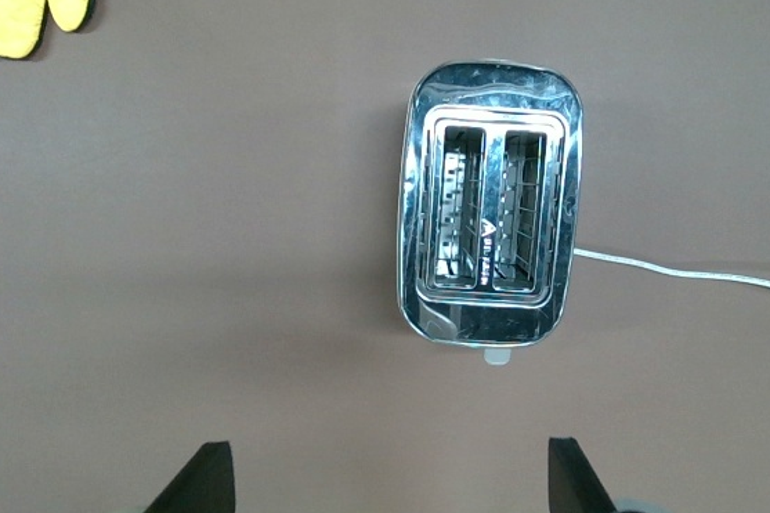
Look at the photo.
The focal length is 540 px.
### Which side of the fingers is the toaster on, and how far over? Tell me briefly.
Looks like 2.6 inches right.

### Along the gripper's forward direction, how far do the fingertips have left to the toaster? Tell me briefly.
Close to 12.1 inches.

